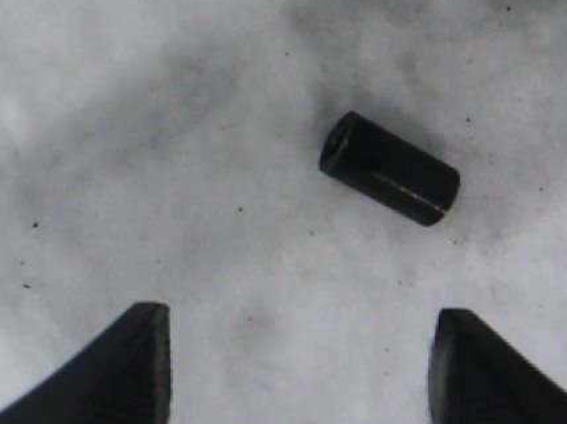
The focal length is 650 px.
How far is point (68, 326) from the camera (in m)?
0.176
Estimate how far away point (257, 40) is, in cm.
16.3
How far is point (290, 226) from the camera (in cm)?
17.7
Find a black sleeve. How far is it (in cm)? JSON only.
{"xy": [387, 169], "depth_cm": 16.0}
